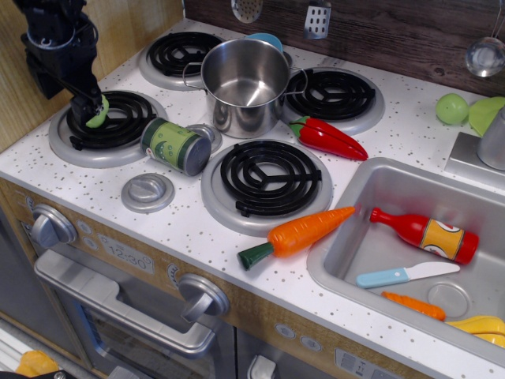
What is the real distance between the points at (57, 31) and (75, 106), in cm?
8.5
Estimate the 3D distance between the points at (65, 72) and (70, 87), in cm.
2.5
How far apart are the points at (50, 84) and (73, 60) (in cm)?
8.1
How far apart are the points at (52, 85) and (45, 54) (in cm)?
8.4
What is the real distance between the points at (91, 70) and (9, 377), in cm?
30.0
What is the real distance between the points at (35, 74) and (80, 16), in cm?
10.3
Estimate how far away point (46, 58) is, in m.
0.443
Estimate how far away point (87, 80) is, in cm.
46.0
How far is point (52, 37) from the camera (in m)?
0.412
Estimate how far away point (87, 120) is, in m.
0.509
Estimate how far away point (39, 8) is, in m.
0.388
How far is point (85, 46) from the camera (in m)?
0.450
